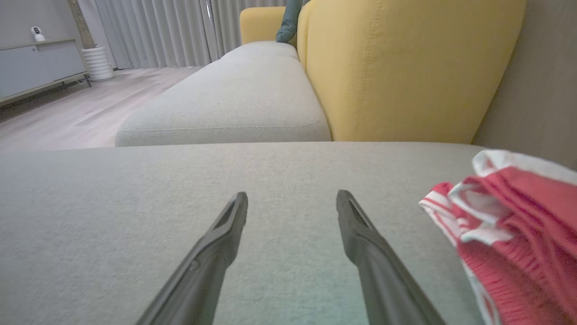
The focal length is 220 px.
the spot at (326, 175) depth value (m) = 0.272
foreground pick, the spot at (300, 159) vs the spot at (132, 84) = spot at (300, 159)
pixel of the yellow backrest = (405, 67)
